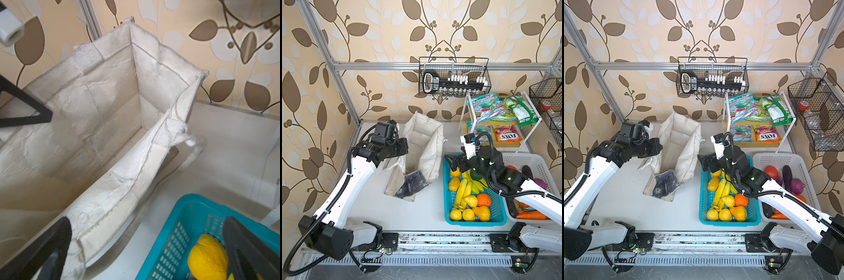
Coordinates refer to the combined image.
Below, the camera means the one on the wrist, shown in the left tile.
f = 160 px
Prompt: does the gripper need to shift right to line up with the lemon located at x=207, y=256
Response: Yes

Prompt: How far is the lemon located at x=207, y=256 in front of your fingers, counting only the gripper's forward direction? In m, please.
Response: 0.077 m

